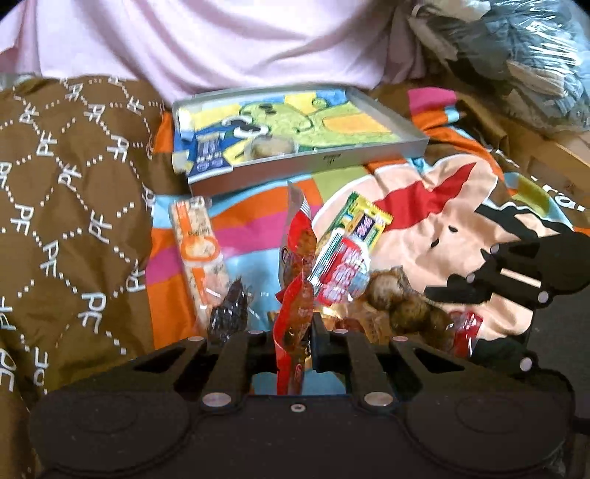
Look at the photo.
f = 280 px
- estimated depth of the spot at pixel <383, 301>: 20.2 cm
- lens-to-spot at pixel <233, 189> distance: 29.4 cm
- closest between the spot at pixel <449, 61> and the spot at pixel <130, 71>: the spot at pixel <130, 71>
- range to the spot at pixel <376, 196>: 32.7 cm
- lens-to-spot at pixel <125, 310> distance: 19.6 cm
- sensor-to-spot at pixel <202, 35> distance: 35.3 cm
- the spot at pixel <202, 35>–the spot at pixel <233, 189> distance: 33.8 cm
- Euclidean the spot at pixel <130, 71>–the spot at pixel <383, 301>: 51.1 cm
